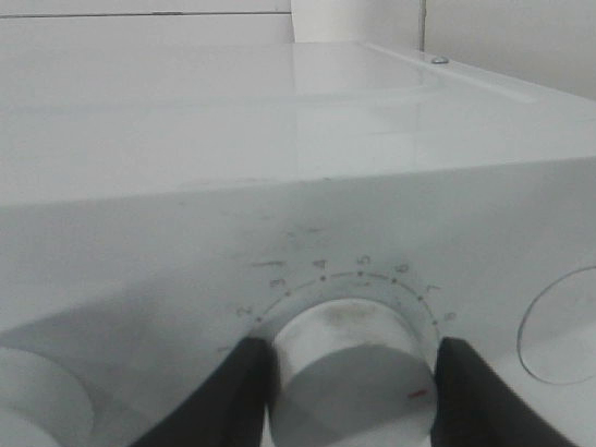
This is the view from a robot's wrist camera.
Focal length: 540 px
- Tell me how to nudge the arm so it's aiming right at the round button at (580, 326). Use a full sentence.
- The planar move that aligns the end effector with the round button at (580, 326) is 0.056 meters right and 0.005 meters up.
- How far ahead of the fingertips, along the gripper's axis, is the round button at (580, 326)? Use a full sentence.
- Projected onto the approach axis, the distance from the fingertips to the round button at (580, 326) comes to 0.015 meters.
